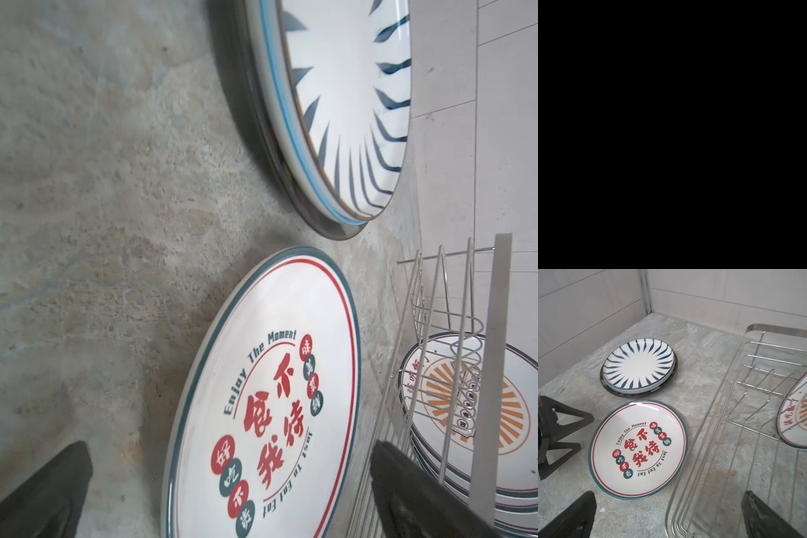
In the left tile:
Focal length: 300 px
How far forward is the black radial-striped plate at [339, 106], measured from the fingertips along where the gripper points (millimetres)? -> 157 millimetres.
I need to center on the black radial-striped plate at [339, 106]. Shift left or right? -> Right.
